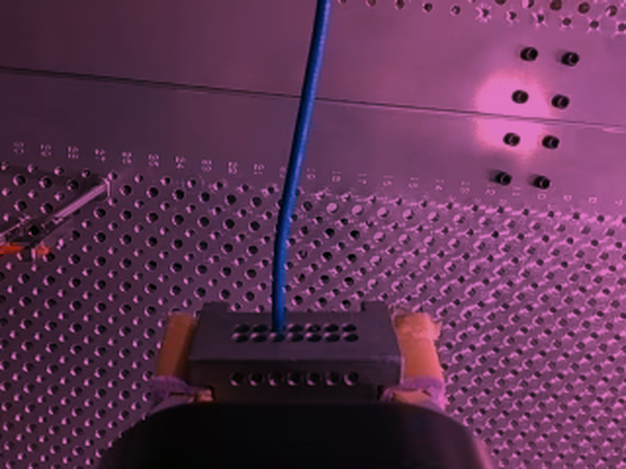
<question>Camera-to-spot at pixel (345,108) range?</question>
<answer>44.0 centimetres.</answer>
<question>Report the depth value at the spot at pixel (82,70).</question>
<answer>42.4 centimetres.</answer>
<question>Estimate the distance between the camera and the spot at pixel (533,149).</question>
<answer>45.5 centimetres.</answer>
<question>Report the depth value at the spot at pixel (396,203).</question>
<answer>46.3 centimetres.</answer>
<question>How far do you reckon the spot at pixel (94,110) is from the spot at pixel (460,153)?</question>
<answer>27.5 centimetres.</answer>
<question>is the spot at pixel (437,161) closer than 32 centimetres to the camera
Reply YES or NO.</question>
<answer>NO.</answer>
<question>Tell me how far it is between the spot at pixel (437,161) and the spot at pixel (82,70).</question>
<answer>26.9 centimetres.</answer>
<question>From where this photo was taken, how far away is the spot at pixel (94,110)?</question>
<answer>43.2 centimetres.</answer>
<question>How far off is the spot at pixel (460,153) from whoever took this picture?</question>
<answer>45.4 centimetres.</answer>
